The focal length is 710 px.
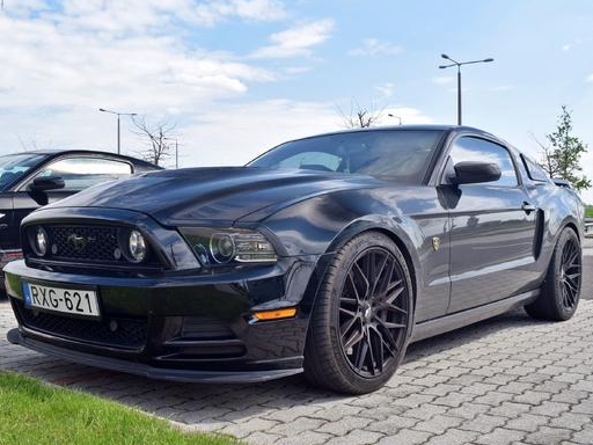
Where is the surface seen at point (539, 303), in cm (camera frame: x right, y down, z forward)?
(196, 65, 571)

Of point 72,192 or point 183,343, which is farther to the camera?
point 72,192

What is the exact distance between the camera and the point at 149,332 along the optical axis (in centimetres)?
314

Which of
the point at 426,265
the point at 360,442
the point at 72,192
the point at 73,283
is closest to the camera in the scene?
the point at 360,442

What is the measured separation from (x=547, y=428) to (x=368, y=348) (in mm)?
914

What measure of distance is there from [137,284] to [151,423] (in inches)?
24.8

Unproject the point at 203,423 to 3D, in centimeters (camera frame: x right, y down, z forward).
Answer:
(-41, 88, 309)

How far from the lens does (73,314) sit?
3401mm

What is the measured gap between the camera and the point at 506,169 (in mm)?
5322

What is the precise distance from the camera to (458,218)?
424 centimetres

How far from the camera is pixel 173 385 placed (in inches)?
147

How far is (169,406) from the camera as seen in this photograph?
11.0 ft

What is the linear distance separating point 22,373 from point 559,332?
384 centimetres

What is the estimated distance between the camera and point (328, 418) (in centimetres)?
313

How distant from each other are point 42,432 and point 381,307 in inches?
68.3

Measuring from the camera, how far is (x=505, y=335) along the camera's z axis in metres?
5.24

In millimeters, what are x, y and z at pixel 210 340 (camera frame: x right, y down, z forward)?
(-381, 519, 3117)

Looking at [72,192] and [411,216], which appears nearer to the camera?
[411,216]

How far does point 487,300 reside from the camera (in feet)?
15.3

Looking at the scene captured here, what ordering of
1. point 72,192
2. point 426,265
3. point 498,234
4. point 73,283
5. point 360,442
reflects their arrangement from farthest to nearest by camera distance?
point 72,192
point 498,234
point 426,265
point 73,283
point 360,442

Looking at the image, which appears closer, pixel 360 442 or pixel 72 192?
pixel 360 442

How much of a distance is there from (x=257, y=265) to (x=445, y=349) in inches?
81.1

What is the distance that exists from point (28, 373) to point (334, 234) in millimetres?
1915
